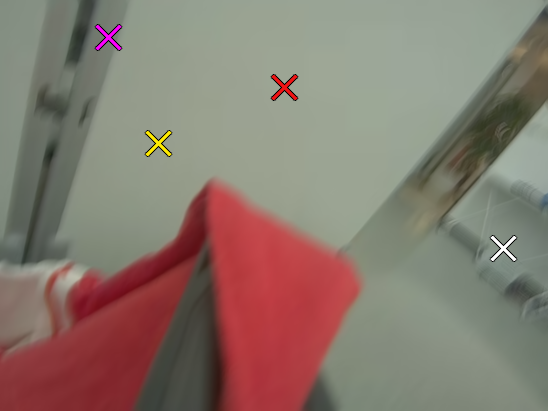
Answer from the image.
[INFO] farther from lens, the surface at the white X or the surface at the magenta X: The surface at the white X
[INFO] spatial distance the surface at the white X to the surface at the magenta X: 3497 mm
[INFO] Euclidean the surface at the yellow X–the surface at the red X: 262 mm
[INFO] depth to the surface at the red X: 610 mm
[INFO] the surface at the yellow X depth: 530 mm
